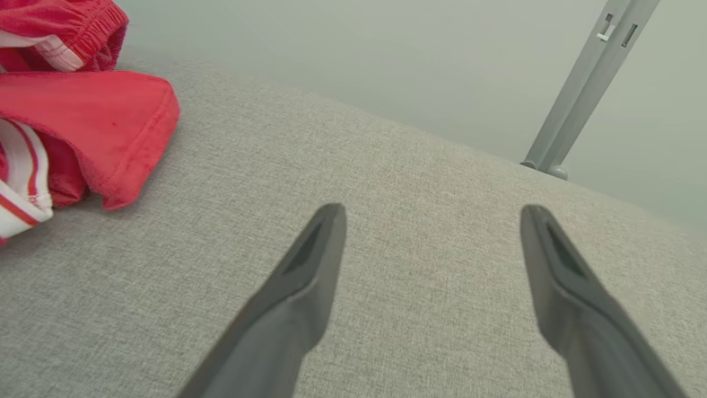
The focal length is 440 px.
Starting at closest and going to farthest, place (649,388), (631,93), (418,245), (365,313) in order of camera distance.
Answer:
(649,388) < (365,313) < (418,245) < (631,93)

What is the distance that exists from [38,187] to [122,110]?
0.070 meters

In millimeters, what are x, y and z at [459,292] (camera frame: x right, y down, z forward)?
(64, 56, 258)

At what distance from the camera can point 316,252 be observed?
8.9cm

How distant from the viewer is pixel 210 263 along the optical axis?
0.791 ft

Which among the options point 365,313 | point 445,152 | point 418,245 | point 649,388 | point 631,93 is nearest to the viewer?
point 649,388

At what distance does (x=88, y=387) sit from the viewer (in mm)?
185

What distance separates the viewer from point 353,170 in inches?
13.24

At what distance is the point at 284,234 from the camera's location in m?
0.267

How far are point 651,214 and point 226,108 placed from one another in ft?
1.396

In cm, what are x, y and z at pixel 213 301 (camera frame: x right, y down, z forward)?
(-6.6, 4.9, 22.4)

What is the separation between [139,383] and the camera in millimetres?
189

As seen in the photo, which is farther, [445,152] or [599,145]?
[599,145]

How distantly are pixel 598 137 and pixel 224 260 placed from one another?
2.231 ft

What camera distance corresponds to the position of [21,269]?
0.219 m

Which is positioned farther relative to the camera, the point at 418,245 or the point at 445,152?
the point at 445,152

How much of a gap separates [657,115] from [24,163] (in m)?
0.786

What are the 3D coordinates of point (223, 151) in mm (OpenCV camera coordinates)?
(-88, -34, 320)

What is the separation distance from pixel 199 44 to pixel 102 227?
0.594 m

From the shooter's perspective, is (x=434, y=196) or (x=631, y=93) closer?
(x=434, y=196)

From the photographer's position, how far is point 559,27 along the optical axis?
610 millimetres

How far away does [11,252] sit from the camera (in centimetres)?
22.5

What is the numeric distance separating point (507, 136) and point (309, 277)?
70.8 centimetres
